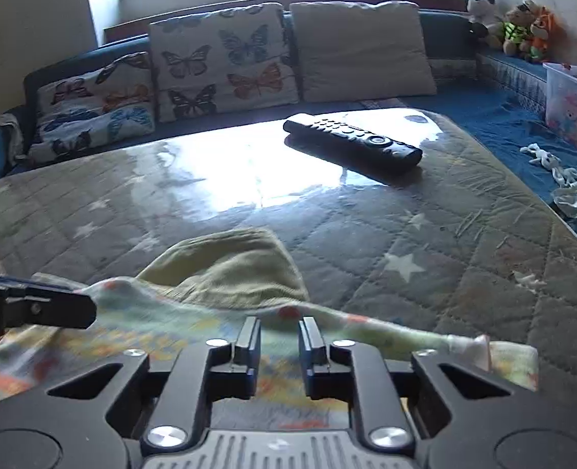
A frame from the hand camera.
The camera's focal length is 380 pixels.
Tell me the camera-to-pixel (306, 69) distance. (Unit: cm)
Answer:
154 cm
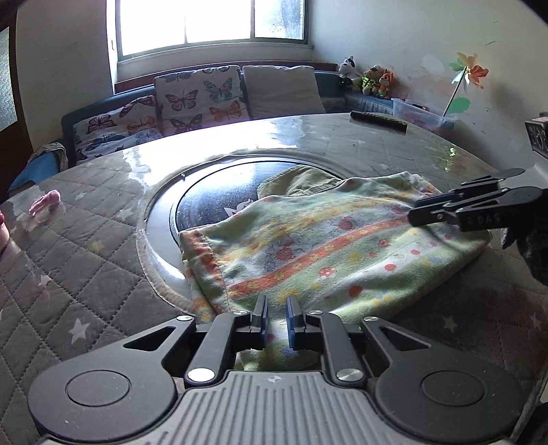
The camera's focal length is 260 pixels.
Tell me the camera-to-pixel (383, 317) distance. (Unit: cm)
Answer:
15 cm
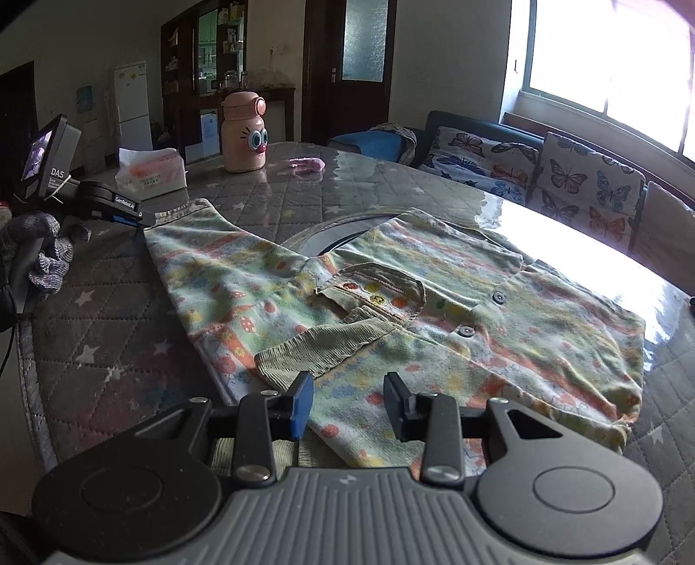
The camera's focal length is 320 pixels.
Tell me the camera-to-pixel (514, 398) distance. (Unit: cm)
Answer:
18 cm
